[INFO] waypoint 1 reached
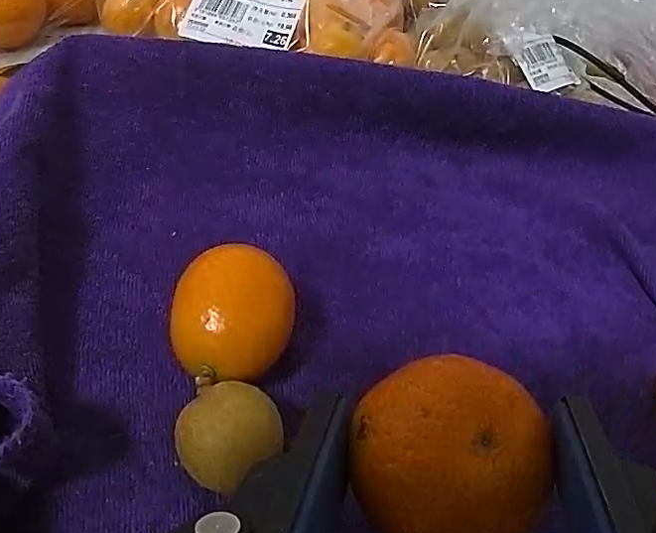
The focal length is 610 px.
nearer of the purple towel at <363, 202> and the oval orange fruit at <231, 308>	The oval orange fruit
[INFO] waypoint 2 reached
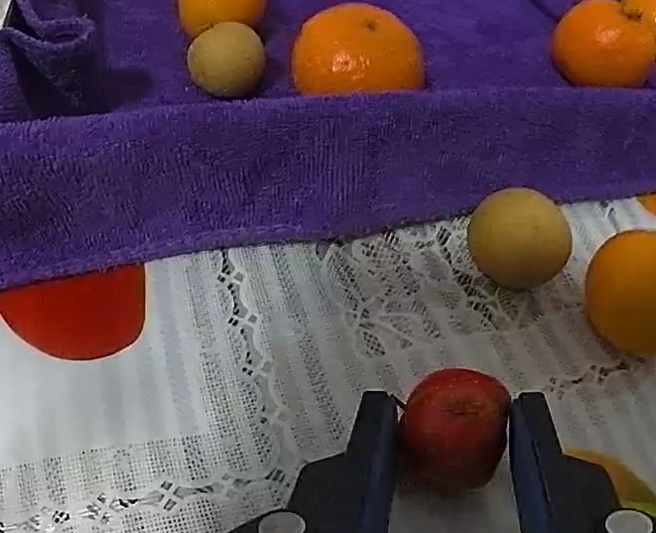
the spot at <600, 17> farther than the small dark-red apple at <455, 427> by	0.093m
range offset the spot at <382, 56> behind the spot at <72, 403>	0.043m
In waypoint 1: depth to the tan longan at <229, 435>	0.125m
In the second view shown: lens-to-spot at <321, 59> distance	0.168m
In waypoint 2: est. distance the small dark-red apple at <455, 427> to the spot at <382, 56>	0.108m
